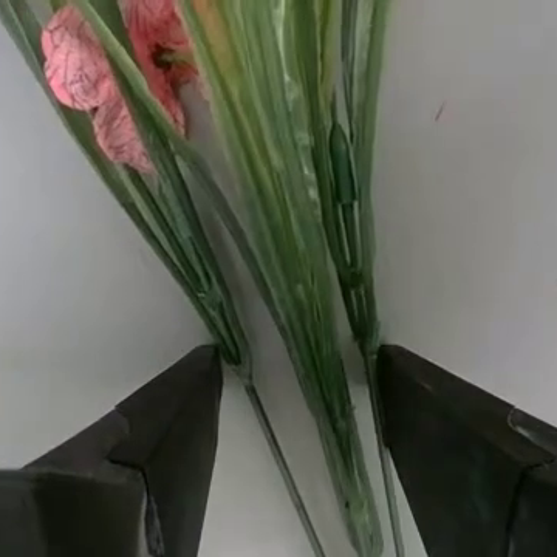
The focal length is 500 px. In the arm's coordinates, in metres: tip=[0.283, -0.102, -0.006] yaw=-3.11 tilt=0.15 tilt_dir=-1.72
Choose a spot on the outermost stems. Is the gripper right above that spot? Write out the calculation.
Outermost stems: at (234, 359)
Where the gripper would land: (296, 367)
Offset right in the picture ~ -0.014 m
Offset up in the picture ~ 0.000 m
Picture right, in the arm's axes = (cos(yaw), sin(yaw)) = (cos(-3.11), sin(-3.11)) = (-1.000, -0.032)
Picture up, in the arm's axes = (-sin(yaw), cos(yaw)) = (0.032, -1.000)
Move = offset right * picture right + offset up * picture up = -0.014 * (-1.000, -0.032) + 0.000 * (0.032, -1.000) = (0.014, 0.000) m
New position = tip + move = (0.283, -0.102) + (0.014, 0.000) = (0.297, -0.102) m
Distance to move = sqrt(0.014**2 + 0.000**2) = 0.014 m
Lined up (within 0.02 m)? 0.014 < 0.02, so yes
